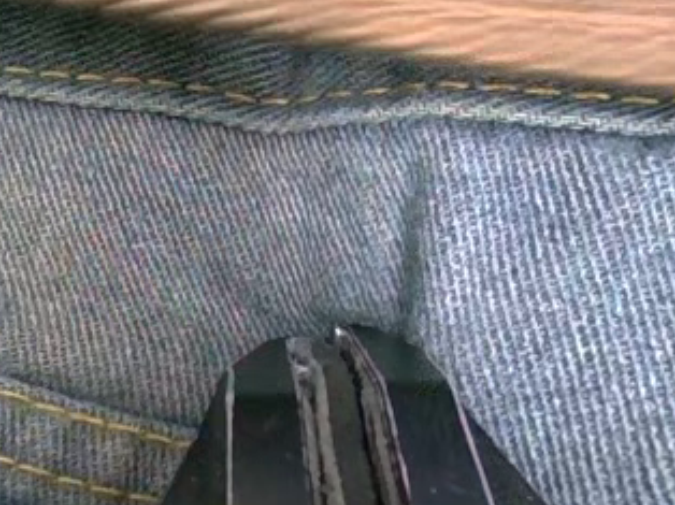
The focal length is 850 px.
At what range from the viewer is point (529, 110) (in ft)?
0.311

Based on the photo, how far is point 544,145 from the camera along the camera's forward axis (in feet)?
0.311

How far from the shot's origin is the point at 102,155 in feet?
0.328

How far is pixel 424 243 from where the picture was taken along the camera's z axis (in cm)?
9.4

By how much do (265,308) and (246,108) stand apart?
0.024m

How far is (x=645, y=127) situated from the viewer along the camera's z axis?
0.305 ft

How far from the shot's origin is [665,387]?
85 mm

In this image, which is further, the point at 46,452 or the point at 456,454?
the point at 46,452

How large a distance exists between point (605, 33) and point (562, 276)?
0.025 metres

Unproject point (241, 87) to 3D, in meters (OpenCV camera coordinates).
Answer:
(-0.011, -0.019, 0.099)

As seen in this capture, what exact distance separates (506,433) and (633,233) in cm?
2.5

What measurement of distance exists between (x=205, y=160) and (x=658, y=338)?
0.054 m

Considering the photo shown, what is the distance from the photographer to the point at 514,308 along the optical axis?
0.091 meters

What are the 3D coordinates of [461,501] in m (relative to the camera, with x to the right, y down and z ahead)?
(0.010, 0.019, 0.066)

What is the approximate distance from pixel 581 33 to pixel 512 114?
12 millimetres

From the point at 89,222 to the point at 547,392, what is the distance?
0.055m

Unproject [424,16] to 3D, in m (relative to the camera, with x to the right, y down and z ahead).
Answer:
(0.009, -0.023, 0.086)

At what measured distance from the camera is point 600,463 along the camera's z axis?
0.085m

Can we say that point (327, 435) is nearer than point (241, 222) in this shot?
Yes

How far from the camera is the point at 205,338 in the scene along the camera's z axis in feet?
0.322
